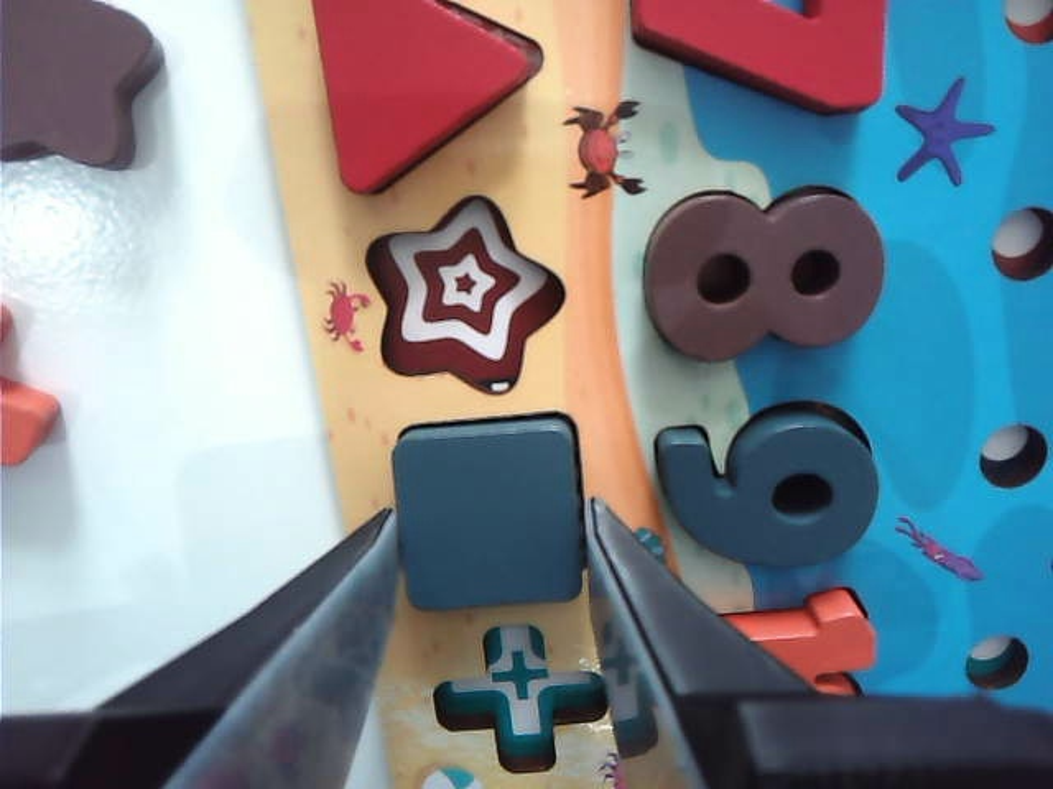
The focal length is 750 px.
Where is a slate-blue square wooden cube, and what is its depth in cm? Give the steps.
Pixel: (487, 492)
Opposite edges: (397, 518), (580, 505)
Size in pixels = sqrt((580 - 397)**2 + (518 - 505)**2) = 183 px
Physical size ~ 3.1 cm
Distance from the camera = focal length * physical size / size in pixels = 750 * 3.1 / 183 = 12.7 cm
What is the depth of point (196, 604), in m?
0.145
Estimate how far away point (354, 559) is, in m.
0.115
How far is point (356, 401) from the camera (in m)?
0.139
